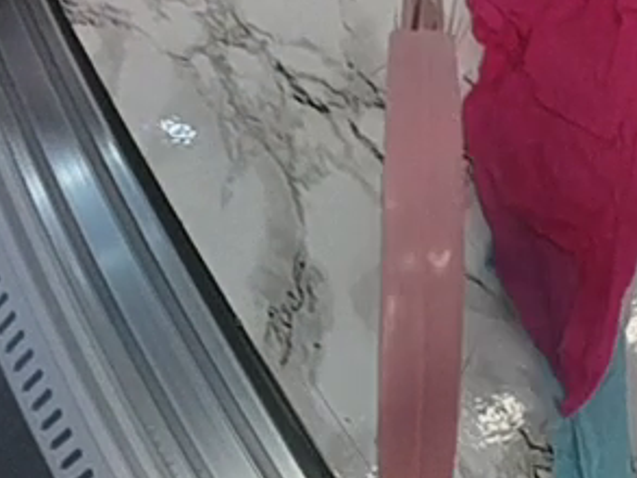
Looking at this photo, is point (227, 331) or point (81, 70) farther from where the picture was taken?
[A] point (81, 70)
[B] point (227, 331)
A
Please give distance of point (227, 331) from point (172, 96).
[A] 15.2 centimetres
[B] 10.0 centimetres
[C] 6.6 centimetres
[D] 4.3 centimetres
B
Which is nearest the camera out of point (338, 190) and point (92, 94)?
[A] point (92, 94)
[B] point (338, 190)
B
